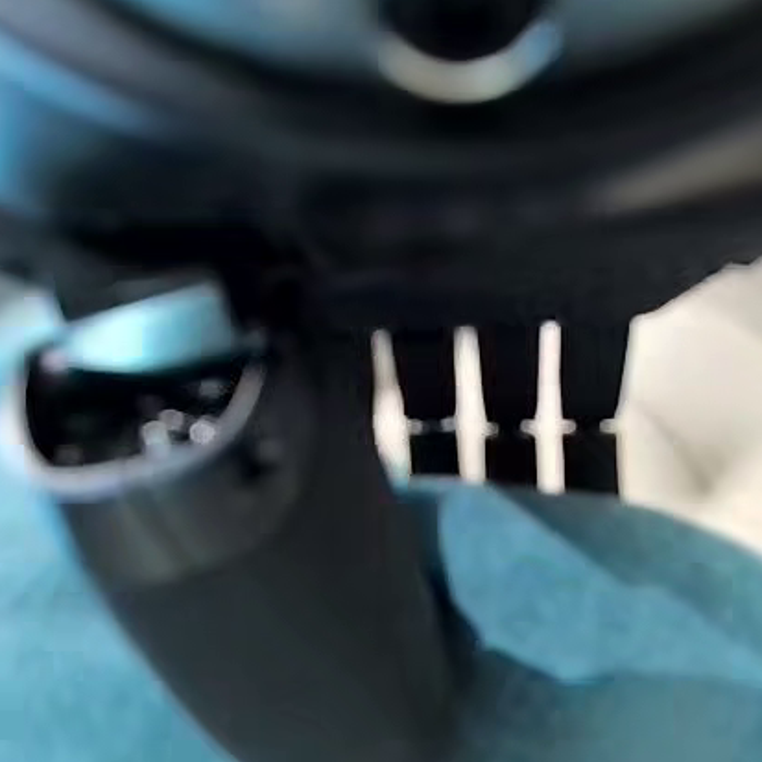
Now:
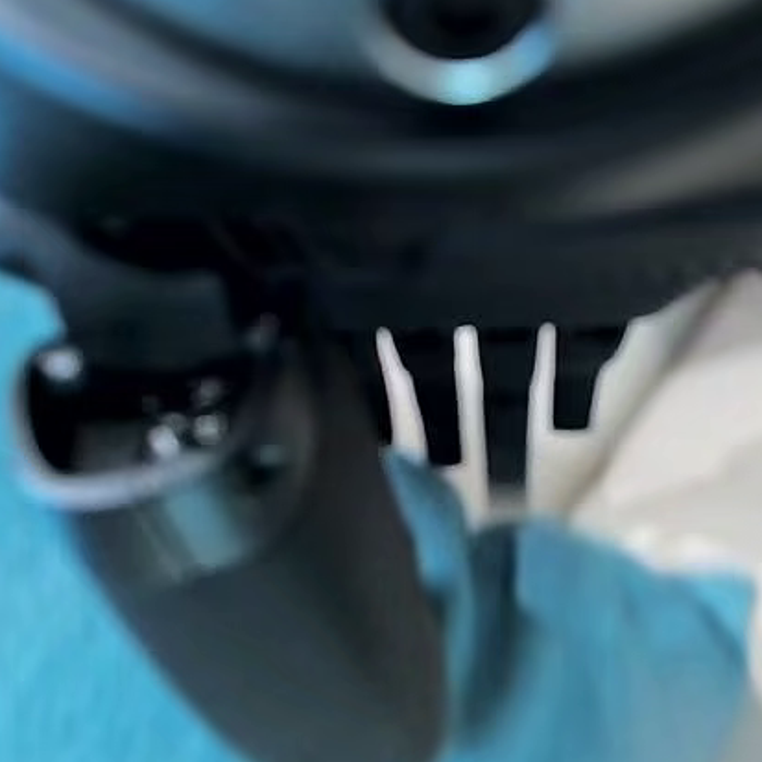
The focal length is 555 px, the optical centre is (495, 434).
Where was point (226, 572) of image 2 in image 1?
on the gripper
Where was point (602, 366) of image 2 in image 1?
moved
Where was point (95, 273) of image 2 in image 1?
on the gripper
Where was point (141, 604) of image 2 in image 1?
on the gripper
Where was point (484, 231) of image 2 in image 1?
on the gripper
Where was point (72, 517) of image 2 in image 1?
on the gripper
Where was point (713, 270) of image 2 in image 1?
on the gripper
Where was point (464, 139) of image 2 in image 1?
on the gripper
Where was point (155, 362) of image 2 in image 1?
on the gripper
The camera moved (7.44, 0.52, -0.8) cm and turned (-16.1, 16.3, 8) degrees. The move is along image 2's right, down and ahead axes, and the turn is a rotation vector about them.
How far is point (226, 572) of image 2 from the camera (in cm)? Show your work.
In image 1: it moves with the camera, so can't triangulate
Estimated depth ≈ 6.4 cm
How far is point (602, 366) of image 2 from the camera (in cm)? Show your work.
In image 1: it moved, so can't triangulate
Estimated depth ≈ 11.2 cm
